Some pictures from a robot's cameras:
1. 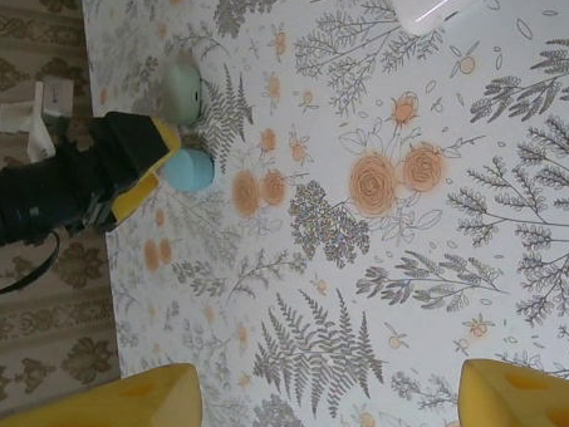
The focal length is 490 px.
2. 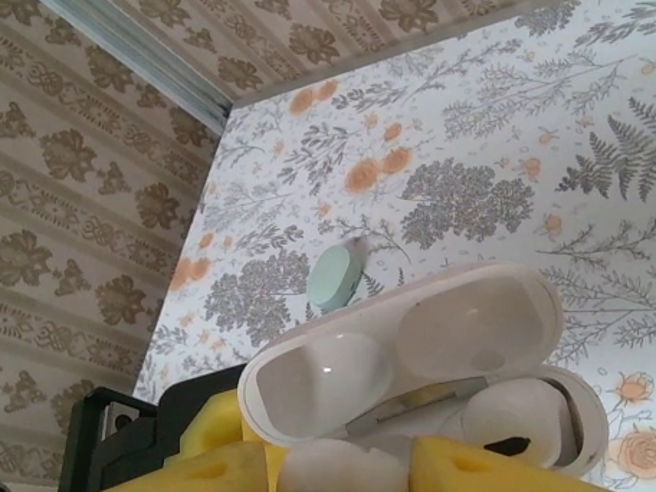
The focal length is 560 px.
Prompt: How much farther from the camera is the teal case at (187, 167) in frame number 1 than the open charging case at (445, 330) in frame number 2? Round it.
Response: 37 cm.

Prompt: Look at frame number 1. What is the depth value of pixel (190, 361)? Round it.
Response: Roughly 55 cm.

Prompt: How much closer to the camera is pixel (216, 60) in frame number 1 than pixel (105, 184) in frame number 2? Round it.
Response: 28 cm.

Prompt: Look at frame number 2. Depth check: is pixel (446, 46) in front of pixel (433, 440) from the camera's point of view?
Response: No.

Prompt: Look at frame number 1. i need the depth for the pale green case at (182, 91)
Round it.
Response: Roughly 46 cm.

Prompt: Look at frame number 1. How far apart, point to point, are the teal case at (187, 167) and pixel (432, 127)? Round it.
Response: Roughly 25 cm.

